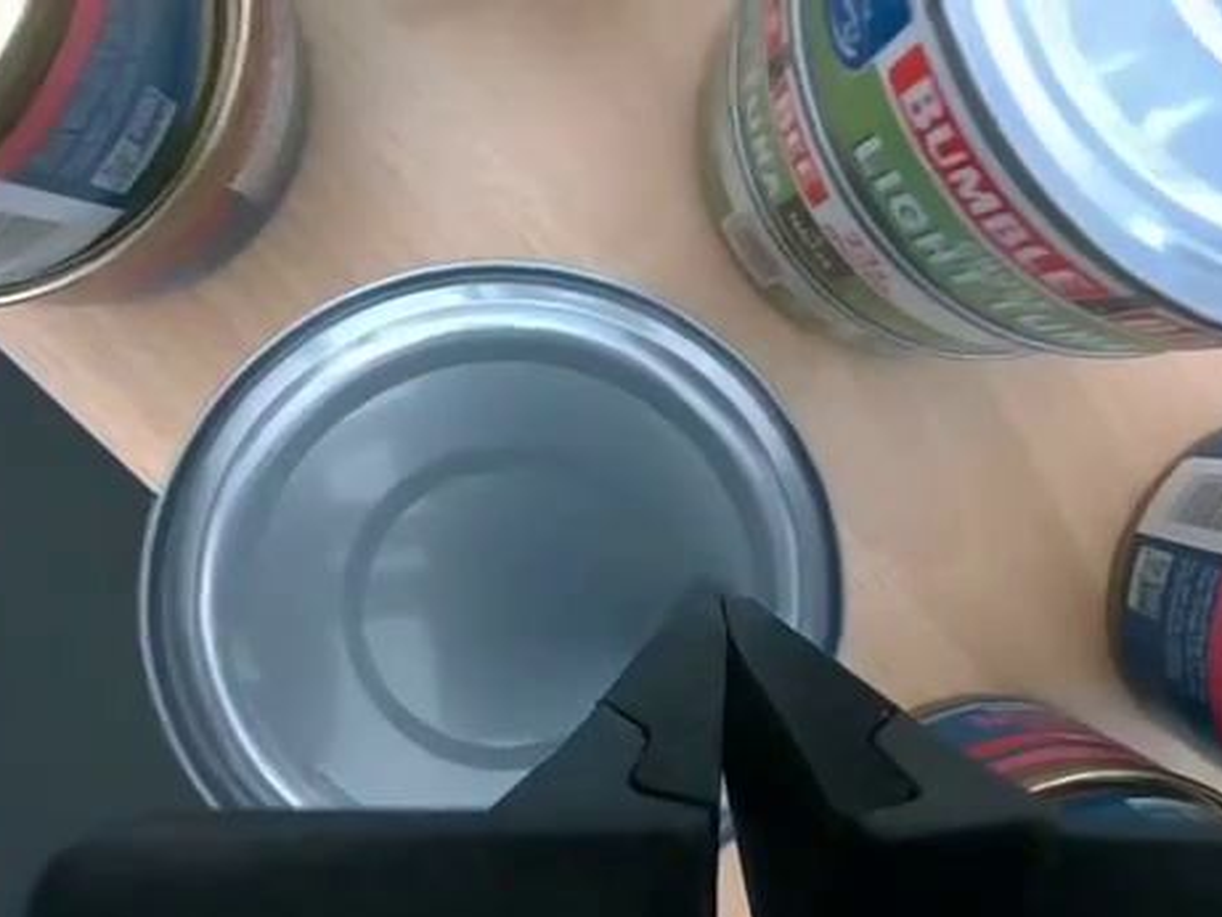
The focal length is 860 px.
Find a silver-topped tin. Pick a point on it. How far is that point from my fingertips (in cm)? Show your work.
Where the fingertips would meet: at (736, 627), depth ≈ 10.9 cm
Silver-topped tin: at (497, 454), depth ≈ 11.5 cm
Forward = object depth − fingertip depth = 11.5 − 10.9 = 0.6 cm
Right of the fingertips ≈ -3.1 cm
Down from the fingertips ≈ -2.2 cm
Total distance = √(forward² + right² + down²) = √(0.6² + (-3.1)² + (-2.2)²) = 3.8 cm
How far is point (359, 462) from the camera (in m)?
0.112
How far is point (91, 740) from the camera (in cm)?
20.6
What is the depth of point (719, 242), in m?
0.162
